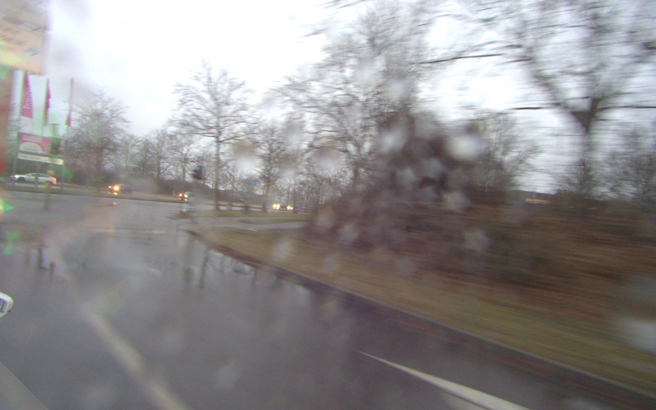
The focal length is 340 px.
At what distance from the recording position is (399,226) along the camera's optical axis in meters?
10.9

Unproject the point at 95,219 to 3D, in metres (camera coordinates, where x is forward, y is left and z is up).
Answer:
(9.02, 6.26, -0.15)

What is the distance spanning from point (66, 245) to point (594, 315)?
11.7 meters

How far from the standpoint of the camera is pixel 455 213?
35.1ft

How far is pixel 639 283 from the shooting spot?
6445mm

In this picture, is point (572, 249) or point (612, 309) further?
point (572, 249)

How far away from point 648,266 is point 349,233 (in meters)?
7.37

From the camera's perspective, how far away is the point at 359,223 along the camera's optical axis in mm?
11706

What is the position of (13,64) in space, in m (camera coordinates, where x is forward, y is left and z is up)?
(9.09, 8.52, 3.87)

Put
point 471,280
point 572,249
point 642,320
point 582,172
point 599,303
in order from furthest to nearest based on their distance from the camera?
point 582,172 → point 572,249 → point 471,280 → point 599,303 → point 642,320

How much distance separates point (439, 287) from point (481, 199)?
7307mm

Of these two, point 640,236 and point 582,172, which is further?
point 582,172

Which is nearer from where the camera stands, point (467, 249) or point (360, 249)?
point (467, 249)

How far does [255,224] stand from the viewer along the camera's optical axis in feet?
70.0

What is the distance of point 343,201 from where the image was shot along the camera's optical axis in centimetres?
1289

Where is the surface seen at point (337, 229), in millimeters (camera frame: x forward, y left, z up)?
(11617, -288, -502)

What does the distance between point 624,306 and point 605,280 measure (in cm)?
83

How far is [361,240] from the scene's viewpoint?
1022 cm

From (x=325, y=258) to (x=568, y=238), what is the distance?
6109mm

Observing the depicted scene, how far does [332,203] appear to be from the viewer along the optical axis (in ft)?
41.8

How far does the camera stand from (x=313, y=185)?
65.5 meters

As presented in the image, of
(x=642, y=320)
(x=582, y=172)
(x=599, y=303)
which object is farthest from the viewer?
(x=582, y=172)

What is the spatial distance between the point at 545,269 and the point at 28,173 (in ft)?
39.8
